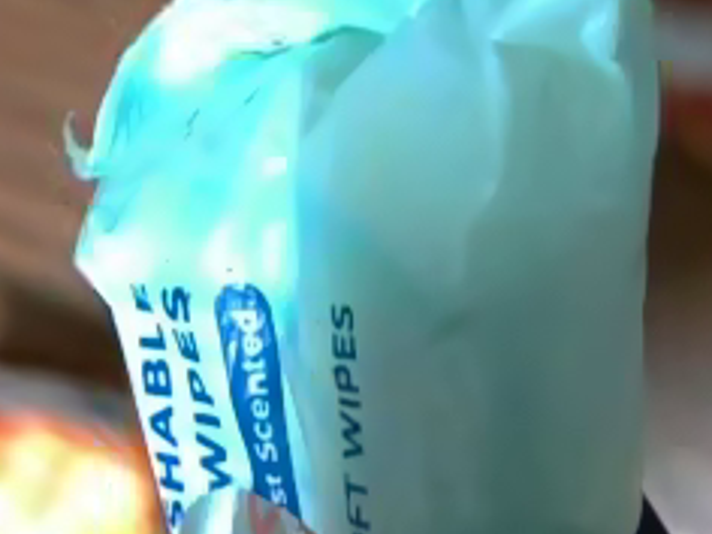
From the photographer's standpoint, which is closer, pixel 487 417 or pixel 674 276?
pixel 487 417

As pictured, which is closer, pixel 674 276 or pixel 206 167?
pixel 206 167

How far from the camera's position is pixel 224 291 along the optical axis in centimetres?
9.4

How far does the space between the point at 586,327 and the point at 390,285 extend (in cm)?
1.5

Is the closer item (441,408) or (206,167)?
(441,408)

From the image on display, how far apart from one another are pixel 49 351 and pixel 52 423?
0.088 ft

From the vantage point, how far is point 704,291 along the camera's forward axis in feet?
0.505

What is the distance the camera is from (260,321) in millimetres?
92

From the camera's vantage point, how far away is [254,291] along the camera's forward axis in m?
0.092

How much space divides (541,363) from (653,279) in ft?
0.312

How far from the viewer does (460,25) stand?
0.231 ft

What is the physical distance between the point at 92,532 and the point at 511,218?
0.125 m

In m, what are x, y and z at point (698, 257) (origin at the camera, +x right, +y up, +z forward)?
(0.056, 0.001, 0.153)

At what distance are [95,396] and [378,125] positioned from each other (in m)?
0.133

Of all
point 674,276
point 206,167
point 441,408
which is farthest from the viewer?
point 674,276

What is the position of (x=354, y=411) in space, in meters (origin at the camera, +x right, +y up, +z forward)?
(0.000, -0.010, 0.069)

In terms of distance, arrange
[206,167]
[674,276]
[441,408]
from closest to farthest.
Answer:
1. [441,408]
2. [206,167]
3. [674,276]

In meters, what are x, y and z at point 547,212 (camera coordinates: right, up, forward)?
(0.014, 0.004, 0.068)

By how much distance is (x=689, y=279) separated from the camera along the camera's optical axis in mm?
154

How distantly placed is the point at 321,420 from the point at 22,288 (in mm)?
142

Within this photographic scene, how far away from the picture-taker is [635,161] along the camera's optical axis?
0.071 m

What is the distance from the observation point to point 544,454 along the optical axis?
0.069 metres

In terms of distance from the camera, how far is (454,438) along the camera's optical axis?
2.66 inches
